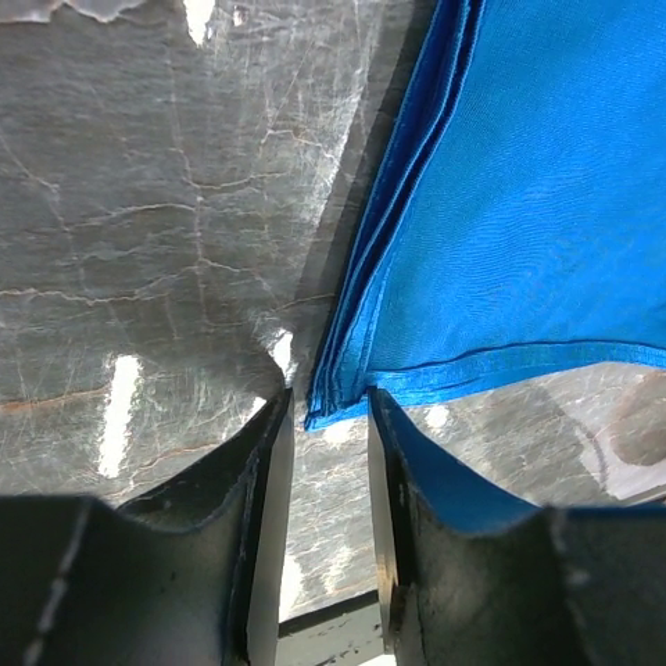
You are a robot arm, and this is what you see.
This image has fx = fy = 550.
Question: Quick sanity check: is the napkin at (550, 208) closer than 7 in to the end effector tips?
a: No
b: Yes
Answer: b: Yes

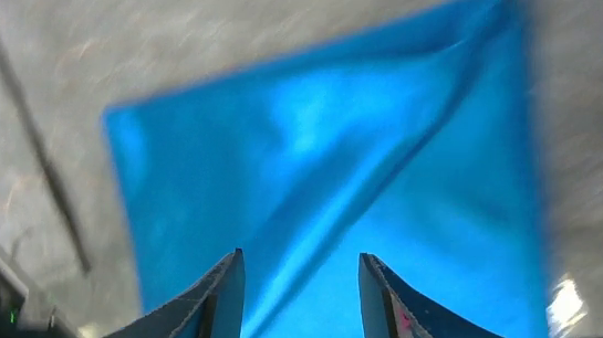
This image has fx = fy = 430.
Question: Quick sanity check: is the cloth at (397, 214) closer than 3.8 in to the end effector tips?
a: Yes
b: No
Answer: a: Yes

